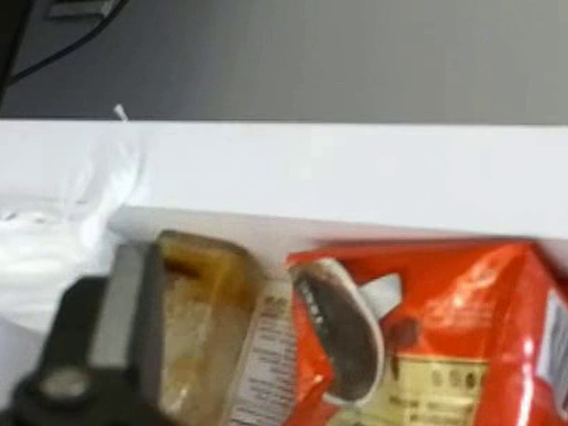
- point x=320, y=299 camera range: 383 mm
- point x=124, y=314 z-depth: 133 mm
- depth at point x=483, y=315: 335 mm
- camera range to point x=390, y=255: 366 mm
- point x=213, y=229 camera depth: 420 mm
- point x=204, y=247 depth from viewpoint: 426 mm
